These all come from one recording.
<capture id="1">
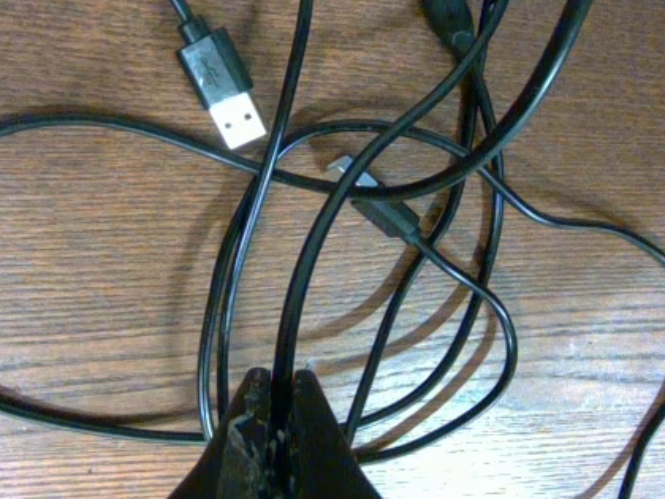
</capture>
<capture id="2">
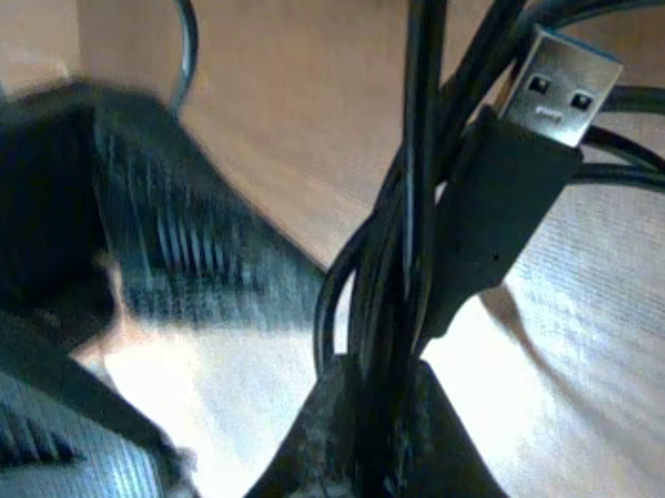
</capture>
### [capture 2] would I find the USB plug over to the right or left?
right

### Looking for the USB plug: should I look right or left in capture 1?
left

